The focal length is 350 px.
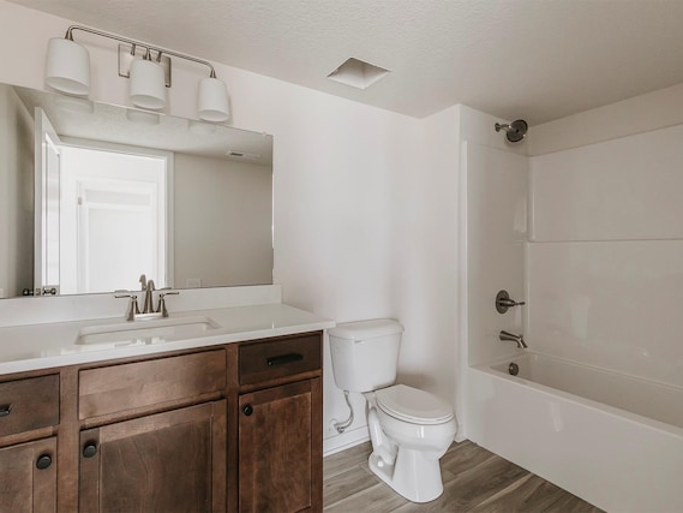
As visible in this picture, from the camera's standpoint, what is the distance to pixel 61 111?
1.36 metres

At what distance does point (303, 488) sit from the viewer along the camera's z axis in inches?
53.0

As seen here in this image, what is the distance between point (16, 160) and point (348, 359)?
171 centimetres

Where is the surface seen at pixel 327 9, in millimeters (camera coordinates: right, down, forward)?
(-57, -954, 1335)

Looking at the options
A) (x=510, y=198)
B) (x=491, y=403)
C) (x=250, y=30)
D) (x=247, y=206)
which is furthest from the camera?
(x=510, y=198)

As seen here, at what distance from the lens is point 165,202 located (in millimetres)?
1601

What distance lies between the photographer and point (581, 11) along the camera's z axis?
1381mm

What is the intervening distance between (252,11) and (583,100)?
2.08 metres

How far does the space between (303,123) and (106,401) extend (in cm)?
162

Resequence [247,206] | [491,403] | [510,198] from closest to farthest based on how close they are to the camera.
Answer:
[247,206] < [491,403] < [510,198]

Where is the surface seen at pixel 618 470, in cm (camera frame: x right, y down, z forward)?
(126, 97, 163)

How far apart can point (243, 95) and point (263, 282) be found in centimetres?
98

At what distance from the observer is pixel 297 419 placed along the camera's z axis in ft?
4.36

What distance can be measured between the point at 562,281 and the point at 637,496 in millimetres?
1347

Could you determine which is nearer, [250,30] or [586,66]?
[250,30]

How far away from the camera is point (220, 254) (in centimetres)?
174

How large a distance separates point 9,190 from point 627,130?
3268mm

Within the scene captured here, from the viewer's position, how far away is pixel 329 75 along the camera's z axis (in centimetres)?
184

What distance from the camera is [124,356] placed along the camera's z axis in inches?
38.8

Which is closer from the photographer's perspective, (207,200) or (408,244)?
(207,200)

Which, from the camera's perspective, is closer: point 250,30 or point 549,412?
point 250,30

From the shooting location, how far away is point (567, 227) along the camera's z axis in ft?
8.39

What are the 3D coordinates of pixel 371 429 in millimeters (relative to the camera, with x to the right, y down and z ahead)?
(167, 982, 1975)
